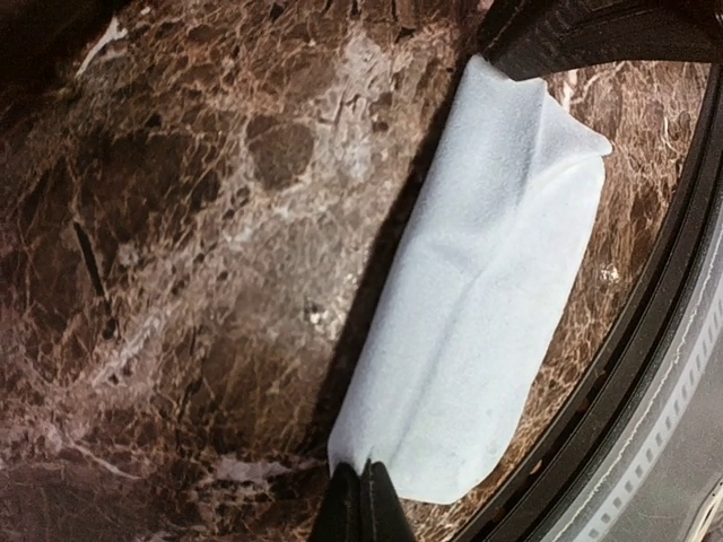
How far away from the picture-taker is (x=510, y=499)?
12.7 centimetres

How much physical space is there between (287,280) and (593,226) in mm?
107

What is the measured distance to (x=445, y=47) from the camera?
0.304 feet

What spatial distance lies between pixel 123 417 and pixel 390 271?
0.07 m

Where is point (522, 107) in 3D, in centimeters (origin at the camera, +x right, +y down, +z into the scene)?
(4.9, -4.8, 9.8)

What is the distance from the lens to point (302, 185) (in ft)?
0.28

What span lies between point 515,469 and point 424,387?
2.43 inches

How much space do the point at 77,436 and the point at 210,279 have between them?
0.177ft

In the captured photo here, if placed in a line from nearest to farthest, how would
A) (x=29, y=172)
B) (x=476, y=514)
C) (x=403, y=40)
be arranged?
(x=29, y=172) → (x=403, y=40) → (x=476, y=514)

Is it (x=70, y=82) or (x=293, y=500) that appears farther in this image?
(x=293, y=500)

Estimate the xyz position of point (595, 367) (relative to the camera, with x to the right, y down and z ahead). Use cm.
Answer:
(9.6, 3.7, 12.9)

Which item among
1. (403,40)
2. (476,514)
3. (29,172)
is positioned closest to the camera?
(29,172)

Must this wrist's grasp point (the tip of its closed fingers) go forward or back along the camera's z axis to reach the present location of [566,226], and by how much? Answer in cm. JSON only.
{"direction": "forward", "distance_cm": 1.9}

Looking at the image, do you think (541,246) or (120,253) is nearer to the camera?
(120,253)

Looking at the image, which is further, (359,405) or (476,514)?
(476,514)

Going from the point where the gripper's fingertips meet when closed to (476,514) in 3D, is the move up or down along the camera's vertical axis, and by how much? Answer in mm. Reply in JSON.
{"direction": "down", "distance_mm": 34}

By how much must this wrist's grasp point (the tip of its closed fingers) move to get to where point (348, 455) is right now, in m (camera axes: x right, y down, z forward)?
(-0.003, -0.008, -0.003)

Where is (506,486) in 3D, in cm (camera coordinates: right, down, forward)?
(5.7, 7.9, 12.1)

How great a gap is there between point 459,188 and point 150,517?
0.12 metres

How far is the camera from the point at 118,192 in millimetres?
72

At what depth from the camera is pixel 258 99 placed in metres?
0.08

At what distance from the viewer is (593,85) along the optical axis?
11.4cm

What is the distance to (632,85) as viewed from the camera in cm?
12.3

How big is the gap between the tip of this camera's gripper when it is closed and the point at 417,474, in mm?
21

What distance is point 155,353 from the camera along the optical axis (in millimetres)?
78

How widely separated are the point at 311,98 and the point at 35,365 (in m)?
0.09

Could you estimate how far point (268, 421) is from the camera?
8.9 centimetres
